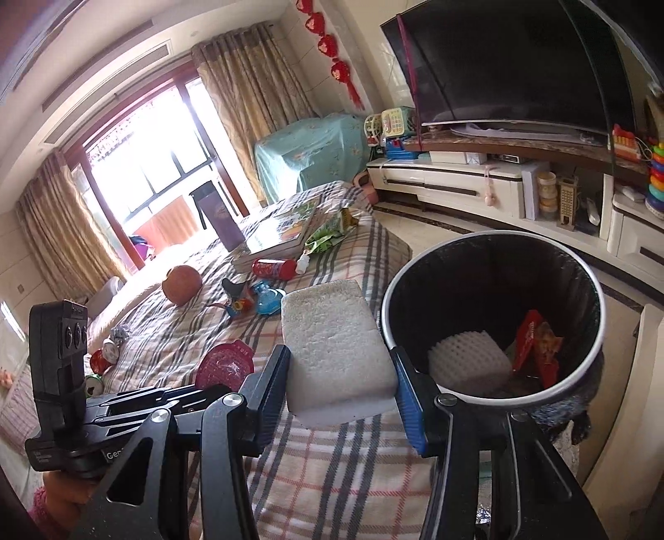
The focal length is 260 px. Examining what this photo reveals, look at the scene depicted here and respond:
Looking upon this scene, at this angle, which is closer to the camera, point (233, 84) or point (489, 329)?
point (489, 329)

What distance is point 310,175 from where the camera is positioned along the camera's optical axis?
5.408ft

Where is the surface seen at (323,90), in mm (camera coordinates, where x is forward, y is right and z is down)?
(2046, -146, -1988)

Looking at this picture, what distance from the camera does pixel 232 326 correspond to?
34.1 centimetres

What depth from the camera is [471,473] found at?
0.04 m

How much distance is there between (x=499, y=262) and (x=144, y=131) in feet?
13.73

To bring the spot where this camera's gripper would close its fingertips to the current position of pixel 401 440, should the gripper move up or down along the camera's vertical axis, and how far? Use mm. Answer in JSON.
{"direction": "down", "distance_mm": 70}

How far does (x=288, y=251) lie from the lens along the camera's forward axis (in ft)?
1.45

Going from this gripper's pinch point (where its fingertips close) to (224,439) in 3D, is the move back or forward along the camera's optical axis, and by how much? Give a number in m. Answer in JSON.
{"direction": "back", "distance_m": 0.072}

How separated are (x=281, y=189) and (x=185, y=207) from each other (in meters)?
2.24

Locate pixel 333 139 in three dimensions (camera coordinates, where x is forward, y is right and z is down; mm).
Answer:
(1667, -29, -1074)

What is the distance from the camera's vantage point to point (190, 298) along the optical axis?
0.49 meters

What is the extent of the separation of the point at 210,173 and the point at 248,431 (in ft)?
13.90

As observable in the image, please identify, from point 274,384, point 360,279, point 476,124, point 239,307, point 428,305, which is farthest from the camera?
point 476,124

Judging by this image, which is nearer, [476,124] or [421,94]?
[476,124]

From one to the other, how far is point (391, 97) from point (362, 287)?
1892mm

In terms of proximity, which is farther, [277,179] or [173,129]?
[173,129]

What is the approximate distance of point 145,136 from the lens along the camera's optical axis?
7.979 ft

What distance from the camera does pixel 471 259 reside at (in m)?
0.26

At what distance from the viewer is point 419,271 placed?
257mm

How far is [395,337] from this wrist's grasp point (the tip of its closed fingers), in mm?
80

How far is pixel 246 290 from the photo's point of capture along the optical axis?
1.164ft

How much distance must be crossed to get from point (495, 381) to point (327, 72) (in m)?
2.67

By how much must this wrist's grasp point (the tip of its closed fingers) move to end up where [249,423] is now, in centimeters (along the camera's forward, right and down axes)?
(-5.9, -2.9, 0.7)

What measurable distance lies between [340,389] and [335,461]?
0.10 m

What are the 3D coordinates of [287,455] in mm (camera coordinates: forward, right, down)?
(170, -40, 137)

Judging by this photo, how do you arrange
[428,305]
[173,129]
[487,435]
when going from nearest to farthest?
[487,435]
[428,305]
[173,129]
